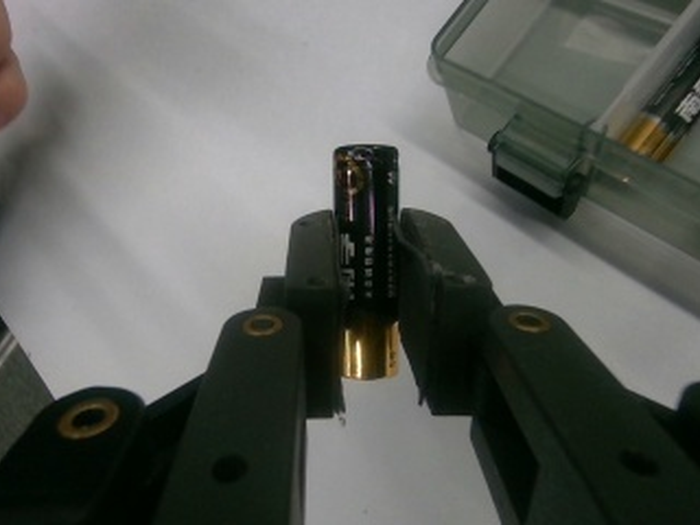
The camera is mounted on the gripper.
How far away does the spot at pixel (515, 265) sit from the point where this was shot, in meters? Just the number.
0.150
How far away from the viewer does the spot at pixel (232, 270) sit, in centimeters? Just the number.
18.4
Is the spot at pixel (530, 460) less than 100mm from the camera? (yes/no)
yes
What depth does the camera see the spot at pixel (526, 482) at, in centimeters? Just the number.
6.6
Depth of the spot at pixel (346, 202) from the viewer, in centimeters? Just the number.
10.1
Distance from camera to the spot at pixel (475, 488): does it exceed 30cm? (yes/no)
no
